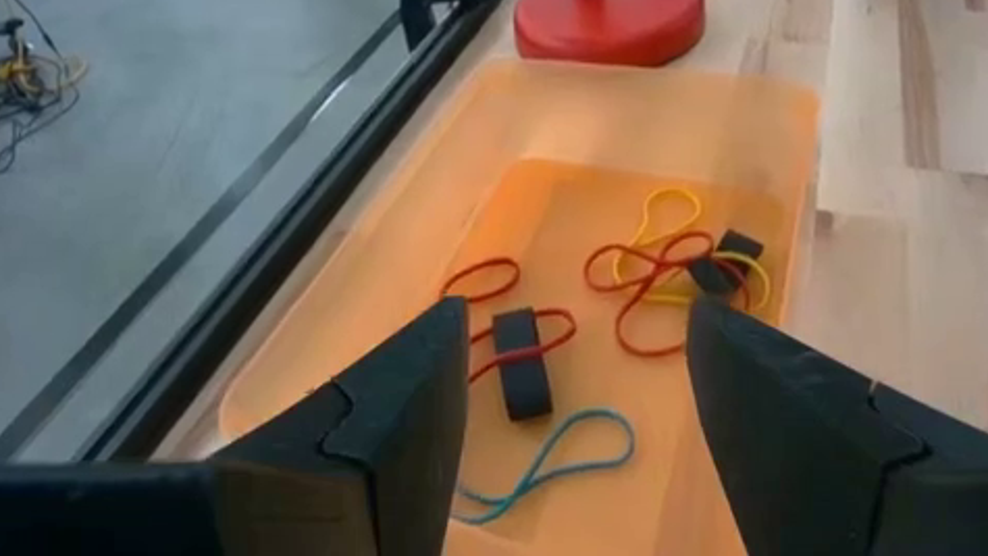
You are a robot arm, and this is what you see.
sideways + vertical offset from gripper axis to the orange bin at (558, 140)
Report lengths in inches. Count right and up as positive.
0.5, -1.9
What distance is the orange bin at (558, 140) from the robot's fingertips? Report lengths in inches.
12.3
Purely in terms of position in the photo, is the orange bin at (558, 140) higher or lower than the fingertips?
higher
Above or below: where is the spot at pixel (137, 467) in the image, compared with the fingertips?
below
